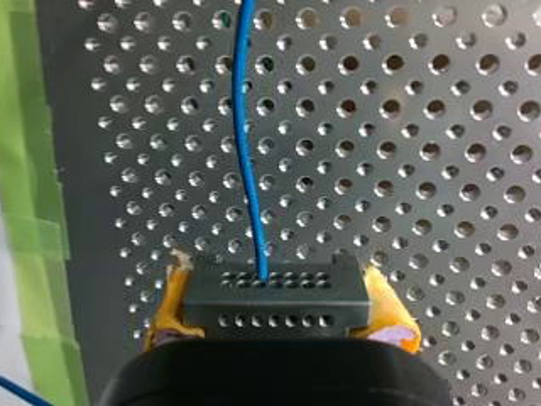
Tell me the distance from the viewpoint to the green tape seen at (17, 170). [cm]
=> 30.1
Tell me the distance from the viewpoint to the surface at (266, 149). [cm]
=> 26.5
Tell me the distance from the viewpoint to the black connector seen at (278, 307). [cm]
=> 11.4
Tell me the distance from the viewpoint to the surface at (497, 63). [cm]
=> 22.7
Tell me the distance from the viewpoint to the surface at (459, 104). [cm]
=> 23.5
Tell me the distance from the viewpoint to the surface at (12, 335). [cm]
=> 35.5
